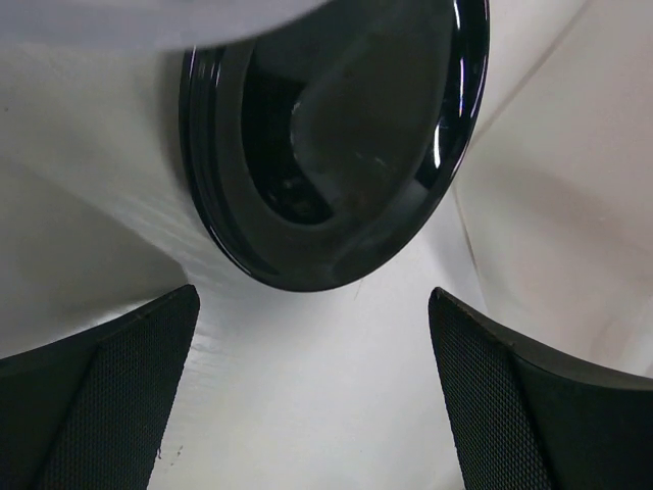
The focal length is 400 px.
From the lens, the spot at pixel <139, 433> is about 10 centimeters away.
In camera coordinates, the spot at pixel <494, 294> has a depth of 35 centimeters.
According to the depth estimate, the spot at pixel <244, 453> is 23 centimeters from the camera.
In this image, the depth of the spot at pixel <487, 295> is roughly 37 centimeters.
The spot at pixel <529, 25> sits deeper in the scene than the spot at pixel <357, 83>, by 7 centimeters.
